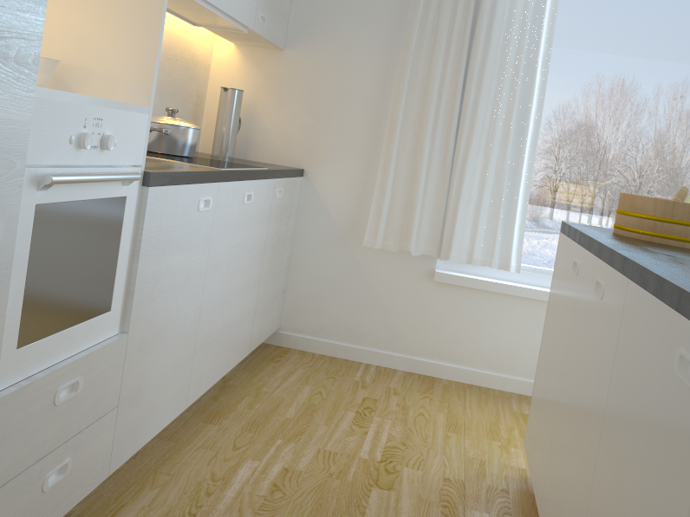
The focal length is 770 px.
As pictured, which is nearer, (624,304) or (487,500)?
(624,304)

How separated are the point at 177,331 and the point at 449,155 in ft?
6.00

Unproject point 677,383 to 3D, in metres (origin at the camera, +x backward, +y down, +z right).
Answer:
(-1.24, 0.20, 0.52)

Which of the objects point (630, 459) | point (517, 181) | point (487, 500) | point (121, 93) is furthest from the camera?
point (517, 181)

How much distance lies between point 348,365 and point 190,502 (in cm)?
175

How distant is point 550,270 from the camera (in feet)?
13.0

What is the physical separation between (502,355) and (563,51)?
1571mm

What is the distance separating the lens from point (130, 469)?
2.45m

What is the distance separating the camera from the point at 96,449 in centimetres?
205

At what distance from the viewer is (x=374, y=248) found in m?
4.00

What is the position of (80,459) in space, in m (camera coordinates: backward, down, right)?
(-1.96, 0.50, -0.66)

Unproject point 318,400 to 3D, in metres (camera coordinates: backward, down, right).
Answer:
(-3.37, 0.61, -0.11)

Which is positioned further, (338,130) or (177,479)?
(338,130)

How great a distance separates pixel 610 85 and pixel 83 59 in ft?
8.98

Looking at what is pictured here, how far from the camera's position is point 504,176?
148 inches

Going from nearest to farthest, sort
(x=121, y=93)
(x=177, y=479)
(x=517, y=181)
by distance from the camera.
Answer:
1. (x=121, y=93)
2. (x=177, y=479)
3. (x=517, y=181)

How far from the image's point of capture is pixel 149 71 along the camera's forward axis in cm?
199

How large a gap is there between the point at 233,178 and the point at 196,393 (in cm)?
79

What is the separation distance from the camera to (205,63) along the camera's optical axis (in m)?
3.93

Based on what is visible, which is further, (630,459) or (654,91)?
(654,91)

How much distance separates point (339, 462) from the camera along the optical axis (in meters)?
2.76

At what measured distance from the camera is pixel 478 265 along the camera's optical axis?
3801 mm

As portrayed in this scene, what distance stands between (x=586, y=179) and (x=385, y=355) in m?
1.37
